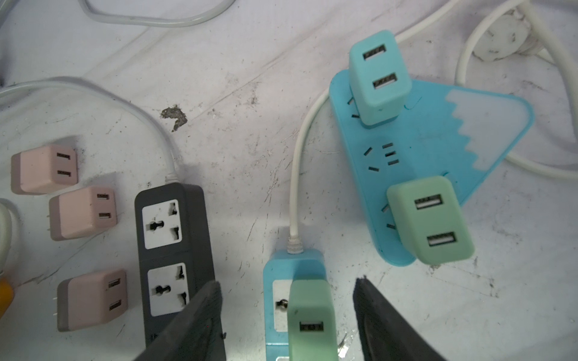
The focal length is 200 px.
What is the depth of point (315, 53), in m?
0.211
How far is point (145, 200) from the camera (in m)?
0.179
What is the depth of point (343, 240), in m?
0.182
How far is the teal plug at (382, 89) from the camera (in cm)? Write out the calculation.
Actual span ≈ 5.1 cm
Edges: (366, 38), (391, 119)
Apparent span = sqrt((391 - 366)^2 + (119 - 38)^2) = 85 px
Distance from the camera = focal length * actual span / apparent span = 200 * 5.1 / 85 = 12.0 cm
